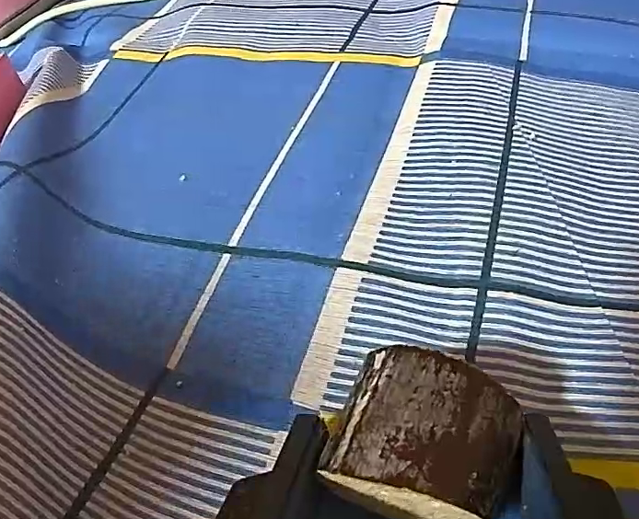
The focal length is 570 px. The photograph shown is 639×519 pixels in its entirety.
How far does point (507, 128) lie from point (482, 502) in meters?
0.134

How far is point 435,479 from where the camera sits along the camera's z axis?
0.297ft

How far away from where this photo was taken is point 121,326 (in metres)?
0.161

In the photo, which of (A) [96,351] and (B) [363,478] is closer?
(B) [363,478]

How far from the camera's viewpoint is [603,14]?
0.734ft

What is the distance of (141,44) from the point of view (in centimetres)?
28.1

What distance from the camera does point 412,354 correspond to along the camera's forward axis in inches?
4.11

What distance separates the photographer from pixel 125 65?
269mm

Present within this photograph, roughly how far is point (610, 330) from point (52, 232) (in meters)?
0.177

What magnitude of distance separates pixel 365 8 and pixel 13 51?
0.257 meters

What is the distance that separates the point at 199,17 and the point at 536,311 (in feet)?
0.800

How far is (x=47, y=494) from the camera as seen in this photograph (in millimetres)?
112

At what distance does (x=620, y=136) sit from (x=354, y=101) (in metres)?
0.099

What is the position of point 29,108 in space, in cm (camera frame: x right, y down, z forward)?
(-13.4, -6.8, 22.8)

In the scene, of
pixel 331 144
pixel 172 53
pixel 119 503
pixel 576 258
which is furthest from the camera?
pixel 172 53

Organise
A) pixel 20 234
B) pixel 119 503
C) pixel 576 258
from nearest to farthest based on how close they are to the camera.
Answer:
pixel 119 503, pixel 576 258, pixel 20 234

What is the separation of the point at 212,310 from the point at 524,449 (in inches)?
3.69

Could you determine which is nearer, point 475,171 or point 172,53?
point 475,171

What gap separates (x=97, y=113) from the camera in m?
0.246

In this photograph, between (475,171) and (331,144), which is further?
(331,144)

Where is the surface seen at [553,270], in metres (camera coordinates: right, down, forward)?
(0.063, 0.003, 0.144)

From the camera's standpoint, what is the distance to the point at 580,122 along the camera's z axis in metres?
0.180

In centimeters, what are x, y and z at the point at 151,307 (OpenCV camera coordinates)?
(-5.0, 1.4, 16.4)
